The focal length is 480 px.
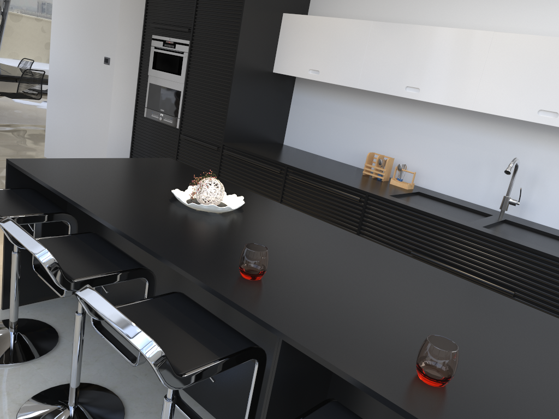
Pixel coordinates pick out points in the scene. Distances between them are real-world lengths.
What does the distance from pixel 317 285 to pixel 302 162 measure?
95.7 inches

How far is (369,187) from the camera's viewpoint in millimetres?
3493

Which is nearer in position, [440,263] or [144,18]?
[440,263]

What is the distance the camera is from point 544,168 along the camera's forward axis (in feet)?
11.0

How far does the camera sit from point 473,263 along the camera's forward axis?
9.57 ft

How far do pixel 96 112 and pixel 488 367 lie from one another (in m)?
4.75

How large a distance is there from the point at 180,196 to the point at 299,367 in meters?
1.18

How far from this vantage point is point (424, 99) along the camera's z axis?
138 inches

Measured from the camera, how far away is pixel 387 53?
3672 mm

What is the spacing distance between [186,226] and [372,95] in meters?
2.69

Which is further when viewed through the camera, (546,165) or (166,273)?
(546,165)

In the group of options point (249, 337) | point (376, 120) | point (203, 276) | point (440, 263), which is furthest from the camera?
point (376, 120)

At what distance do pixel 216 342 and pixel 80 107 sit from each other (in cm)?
466

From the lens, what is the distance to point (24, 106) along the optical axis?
953 centimetres

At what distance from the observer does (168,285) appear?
85.8 inches

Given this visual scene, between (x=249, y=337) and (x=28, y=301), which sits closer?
(x=249, y=337)

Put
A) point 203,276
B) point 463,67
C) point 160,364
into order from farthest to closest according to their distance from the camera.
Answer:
1. point 463,67
2. point 203,276
3. point 160,364

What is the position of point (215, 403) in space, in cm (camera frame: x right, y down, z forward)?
(-27, 82, 203)

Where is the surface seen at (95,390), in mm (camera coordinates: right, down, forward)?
(-817, 808, 2154)

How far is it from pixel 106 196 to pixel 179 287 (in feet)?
1.71

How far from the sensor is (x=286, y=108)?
15.5 ft

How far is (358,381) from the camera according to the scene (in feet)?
3.79

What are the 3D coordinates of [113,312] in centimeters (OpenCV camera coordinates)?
(-43, 27, 125)
